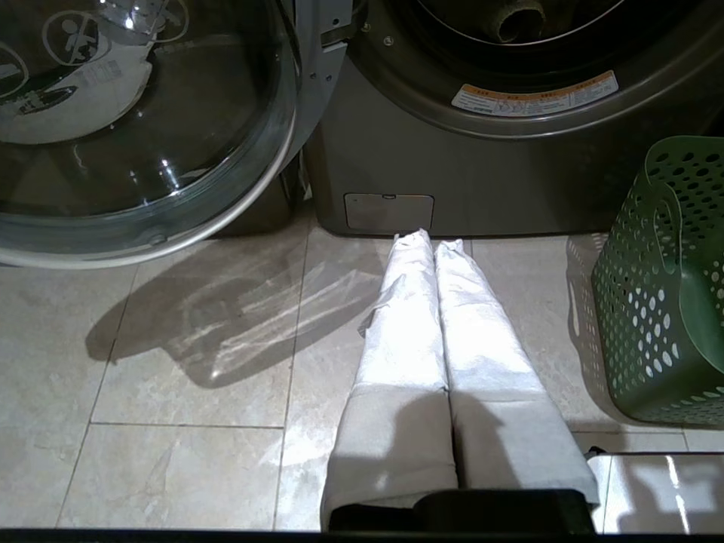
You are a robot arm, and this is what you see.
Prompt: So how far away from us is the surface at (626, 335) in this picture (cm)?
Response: Around 73.9 centimeters.

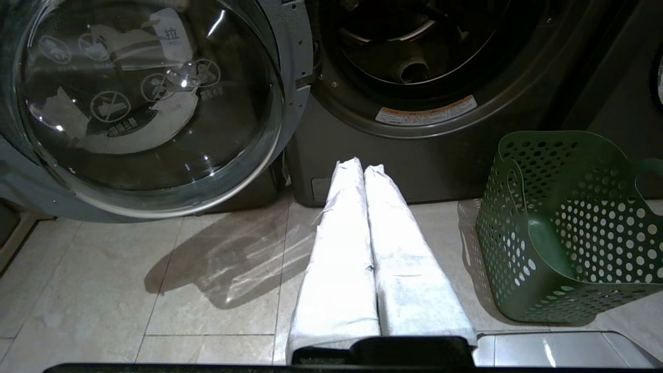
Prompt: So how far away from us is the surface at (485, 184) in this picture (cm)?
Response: Around 102.2 centimeters.

